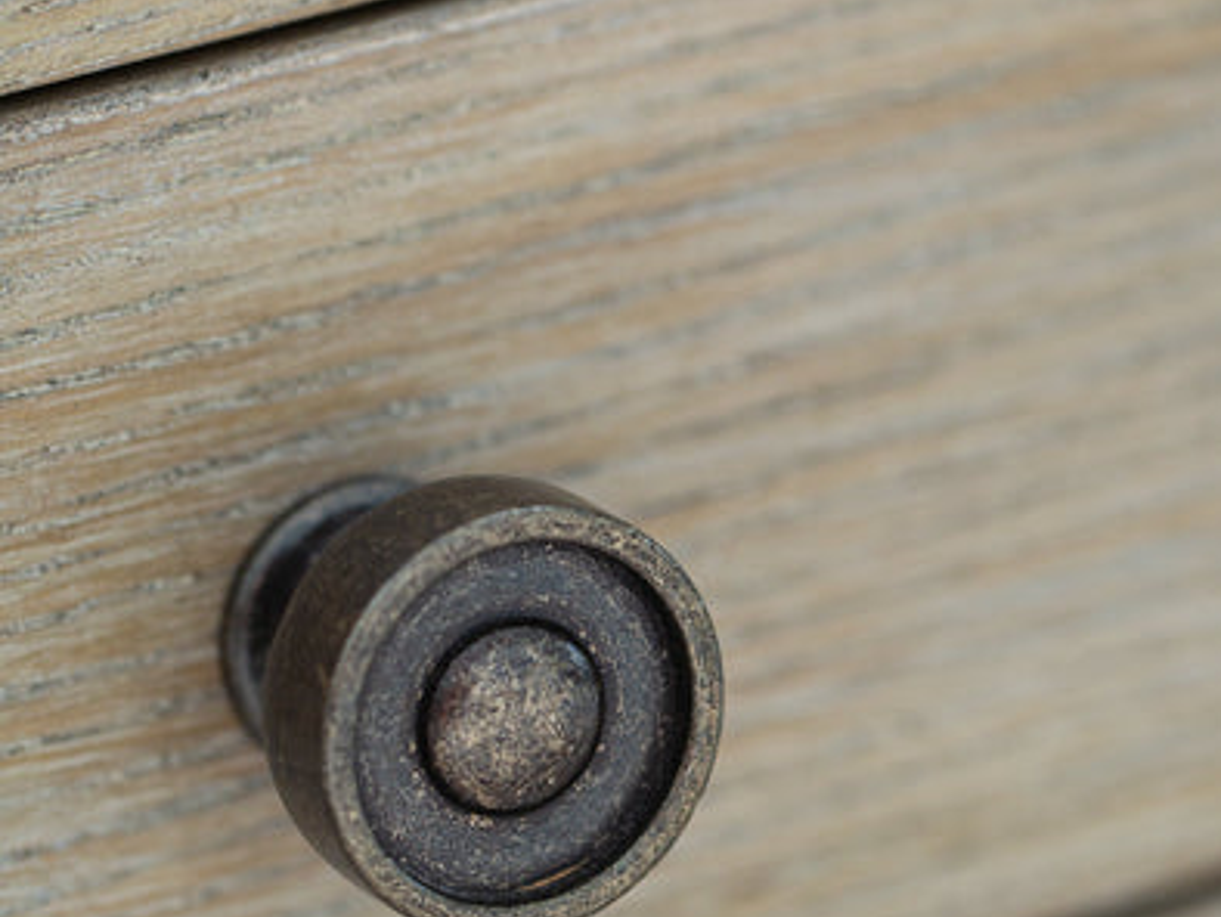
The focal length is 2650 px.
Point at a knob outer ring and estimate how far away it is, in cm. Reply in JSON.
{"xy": [364, 624], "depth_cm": 19.0}
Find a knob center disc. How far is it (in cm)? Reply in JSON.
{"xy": [512, 720], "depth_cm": 19.2}
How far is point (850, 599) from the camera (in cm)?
24.9
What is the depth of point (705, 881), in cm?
25.2
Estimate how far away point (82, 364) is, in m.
0.218
